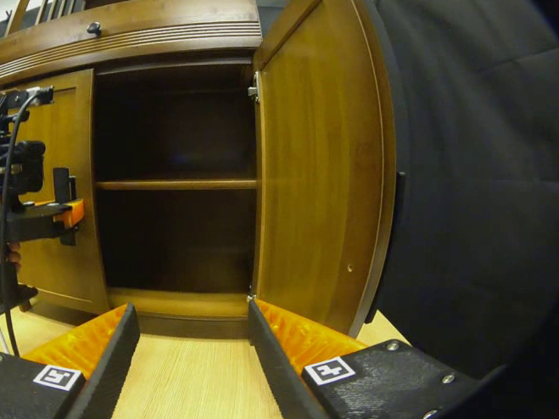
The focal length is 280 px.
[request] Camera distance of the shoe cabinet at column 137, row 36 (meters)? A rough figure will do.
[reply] 0.30 m
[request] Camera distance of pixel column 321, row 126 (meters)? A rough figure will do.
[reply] 0.20 m
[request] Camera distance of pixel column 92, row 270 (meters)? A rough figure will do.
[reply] 0.39 m
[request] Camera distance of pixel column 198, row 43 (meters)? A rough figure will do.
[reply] 0.33 m
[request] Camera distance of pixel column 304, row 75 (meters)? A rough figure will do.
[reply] 0.20 m
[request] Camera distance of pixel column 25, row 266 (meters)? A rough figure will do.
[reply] 0.36 m
